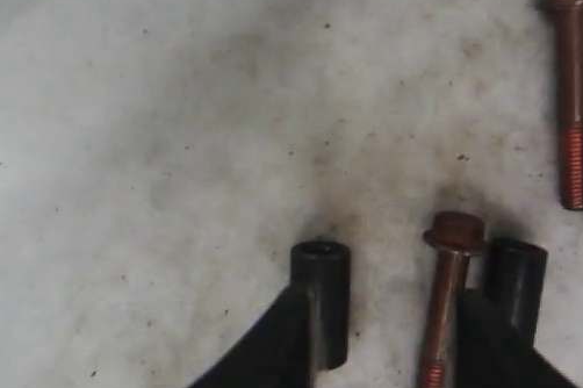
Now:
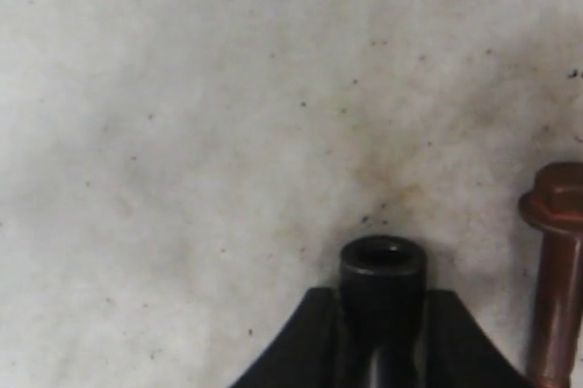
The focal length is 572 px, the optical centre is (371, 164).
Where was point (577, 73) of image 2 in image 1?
[463, 157]
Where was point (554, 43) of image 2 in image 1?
[451, 136]
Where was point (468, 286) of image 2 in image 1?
[384, 294]
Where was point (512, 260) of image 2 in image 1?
[415, 278]
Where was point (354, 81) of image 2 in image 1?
[328, 142]
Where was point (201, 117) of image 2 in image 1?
[225, 151]
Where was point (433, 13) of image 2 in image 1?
[382, 107]
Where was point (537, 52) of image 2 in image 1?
[441, 140]
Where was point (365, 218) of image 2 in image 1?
[319, 236]
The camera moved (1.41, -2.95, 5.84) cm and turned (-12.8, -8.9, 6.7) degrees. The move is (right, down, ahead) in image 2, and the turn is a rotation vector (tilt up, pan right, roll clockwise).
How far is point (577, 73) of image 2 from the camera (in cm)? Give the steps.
Same point in image 1: (463, 157)
Lens distortion: small
Corrected for the turn = (463, 157) rotated by (12.8, 8.9, -6.7) degrees = (552, 7)
Disparity in y = 7 − 73 = -66 px
Pixels from centre = 7 − 164 = -157 px
Depth = (focal length × move down − pixels from centre × move ahead) ÷ disparity = (572 × (-2.95) − (-157) × 5.84) ÷ (-66) = (-1687.4 − (-916.88)) ÷ (-66) = -770.52 ÷ (-66) = 11.7 cm
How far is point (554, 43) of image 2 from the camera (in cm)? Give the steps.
Same point in image 1: (451, 136)
Lens distortion: small
Corrected for the turn = (451, 136) rotated by (12.8, 8.9, -6.7) degrees = (538, -15)
Disparity in y = -15 − 43 = -58 px
Pixels from centre = -15 − 164 = -179 px
Depth = (focal length × move down − pixels from centre × move ahead) ÷ disparity = (572 × (-2.95) − (-179) × 5.84) ÷ (-58) = (-1687.4 − (-1045.36)) ÷ (-58) = -642.04 ÷ (-58) = 11.1 cm
